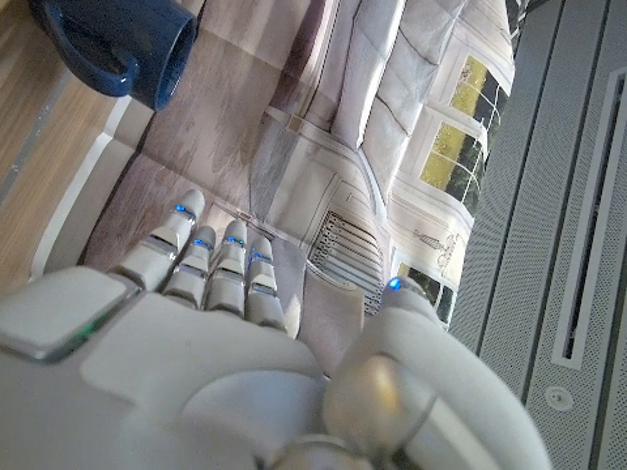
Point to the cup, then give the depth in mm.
column 118, row 46, 203 millimetres

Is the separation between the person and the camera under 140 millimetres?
Not in the image

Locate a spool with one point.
Not in frame

